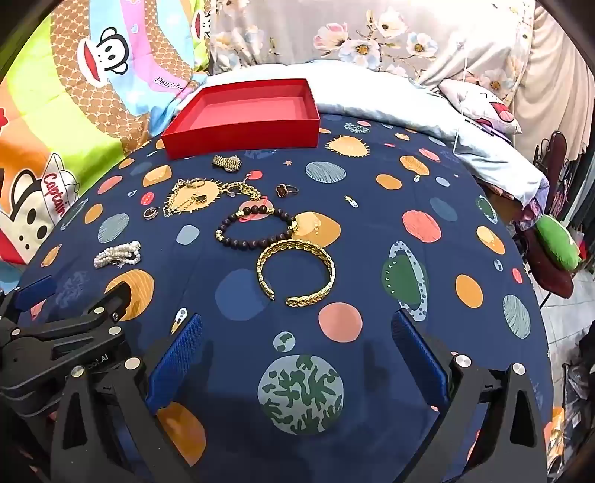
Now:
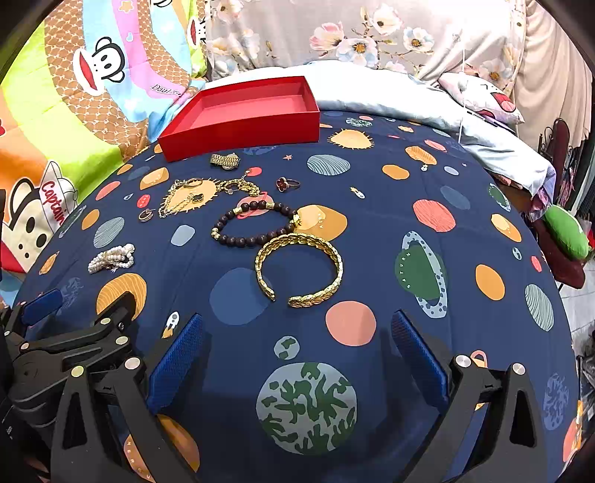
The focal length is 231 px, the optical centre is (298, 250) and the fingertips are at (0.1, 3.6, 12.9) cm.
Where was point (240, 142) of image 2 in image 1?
[242, 145]
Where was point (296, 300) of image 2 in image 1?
[293, 300]
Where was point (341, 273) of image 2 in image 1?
[333, 277]
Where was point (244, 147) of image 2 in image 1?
[246, 150]
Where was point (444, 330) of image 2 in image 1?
[423, 331]
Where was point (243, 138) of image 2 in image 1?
[245, 141]
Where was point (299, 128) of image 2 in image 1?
[299, 134]
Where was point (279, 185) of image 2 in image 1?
[279, 191]
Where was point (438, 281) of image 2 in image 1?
[420, 288]
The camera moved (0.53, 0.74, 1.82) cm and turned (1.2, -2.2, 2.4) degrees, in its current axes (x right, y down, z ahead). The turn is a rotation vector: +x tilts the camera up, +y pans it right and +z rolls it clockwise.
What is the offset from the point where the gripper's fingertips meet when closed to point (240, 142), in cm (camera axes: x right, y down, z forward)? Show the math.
In image 1: (242, 145)
Lens distortion: noticeable, but triangulation still works here
With the camera's turn undone = (242, 145) rotated by (-1.2, 2.2, -2.4) degrees = (248, 154)
Shift in y = 154 - 142 = 12 px
Pixels from centre = 154 - 250 = -96 px
Depth = (focal length * move down - pixels from centre * move ahead) / shift = (231 * 0.74 - (-96) * 1.82) / 12 = (170.94 - (-174.72)) / 12 = 345.66 / 12 = 28.8 cm
Right of the camera ≈ -8.1 cm
Down from the camera ≈ -14.9 cm
From the fingertips = (right, down, depth) - fingertips = (-8.1, -14.9, 28.8) - (0.1, 3.6, 12.9) = (-8.2, -18.5, 15.9) cm
Between the fingers? no
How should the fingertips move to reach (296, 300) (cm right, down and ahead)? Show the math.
In image 1: (293, 300)
Lens distortion: small
With the camera's turn undone = (293, 300) rotated by (-1.2, 2.2, -2.4) degrees = (304, 305)
Shift in x = 304 - 296 = 8 px, too small to triangulate
Depth by eye ≈ 13.3 cm
Right of the camera = (x - centre x) * depth / focal length = (296 - 298) * 13.3 / 231 = -0.1 cm
Down from the camera = (y - centre y) * depth / focal length = (300 - 250) * 13.3 / 231 = 2.9 cm
From the fingertips = (right, down, depth) - fingertips = (-0.1, 2.9, 13.3) - (0.1, 3.6, 12.9) = (-0.2, -0.7, 0.4) cm
Between the fingers? maybe
